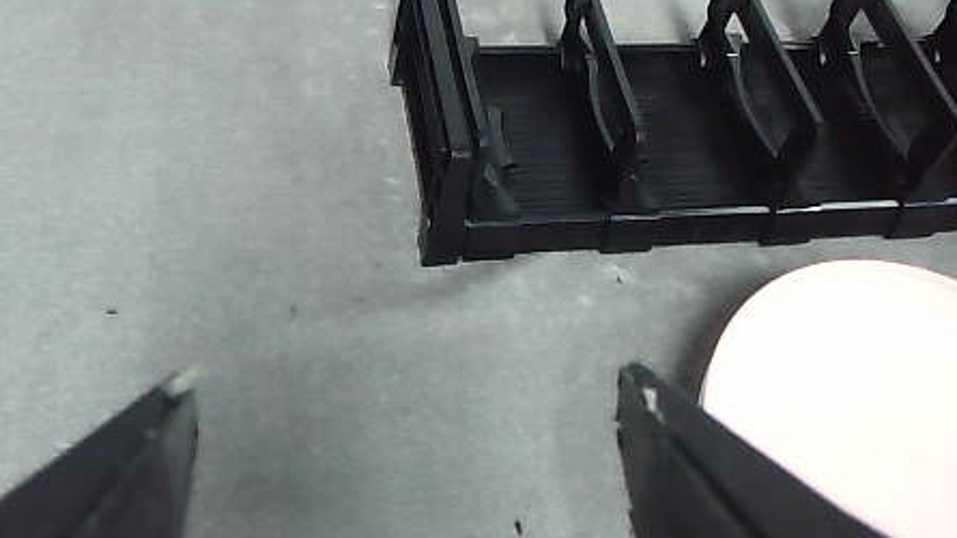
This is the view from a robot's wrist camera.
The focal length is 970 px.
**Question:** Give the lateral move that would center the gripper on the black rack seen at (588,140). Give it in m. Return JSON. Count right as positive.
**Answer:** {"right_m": 0.084}

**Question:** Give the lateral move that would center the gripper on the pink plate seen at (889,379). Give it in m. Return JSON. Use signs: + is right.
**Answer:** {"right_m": 0.204}

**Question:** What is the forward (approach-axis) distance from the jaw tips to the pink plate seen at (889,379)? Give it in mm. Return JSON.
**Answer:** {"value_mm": 257}

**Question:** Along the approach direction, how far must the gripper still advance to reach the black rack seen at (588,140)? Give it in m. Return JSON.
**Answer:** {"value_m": 0.337}

